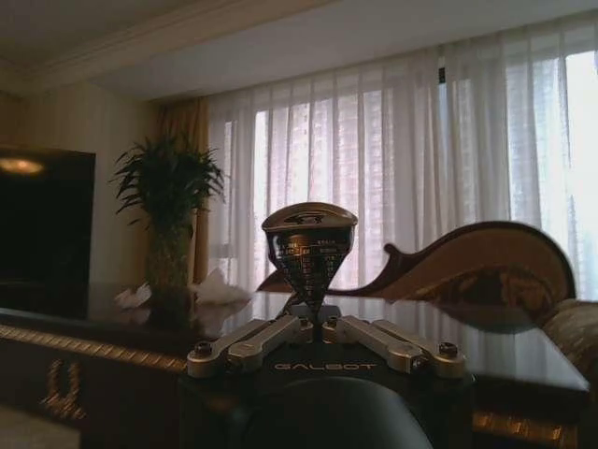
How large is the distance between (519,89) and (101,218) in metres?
3.157

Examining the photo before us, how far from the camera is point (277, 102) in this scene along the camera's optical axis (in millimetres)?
3050

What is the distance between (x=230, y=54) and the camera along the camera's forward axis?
8.089ft

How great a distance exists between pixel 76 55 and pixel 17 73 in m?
0.652

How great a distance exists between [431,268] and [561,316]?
0.617m

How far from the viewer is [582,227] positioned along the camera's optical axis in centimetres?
209.8

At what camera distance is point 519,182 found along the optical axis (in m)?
2.263

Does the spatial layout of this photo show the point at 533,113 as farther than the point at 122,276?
No

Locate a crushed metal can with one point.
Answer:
(308,245)

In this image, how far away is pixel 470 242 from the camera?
1752 millimetres

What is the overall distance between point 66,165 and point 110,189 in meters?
0.462

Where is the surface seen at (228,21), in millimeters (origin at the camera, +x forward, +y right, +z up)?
(2203, -404, 1248)

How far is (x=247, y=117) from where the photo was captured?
3.176 metres

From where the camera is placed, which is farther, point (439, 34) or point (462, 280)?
point (439, 34)

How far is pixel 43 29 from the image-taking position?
2517 millimetres

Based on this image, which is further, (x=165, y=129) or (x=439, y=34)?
(x=165, y=129)

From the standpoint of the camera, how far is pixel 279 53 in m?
2.465

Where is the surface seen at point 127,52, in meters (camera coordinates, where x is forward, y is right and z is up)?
(2.563, -1.184, 1.236)
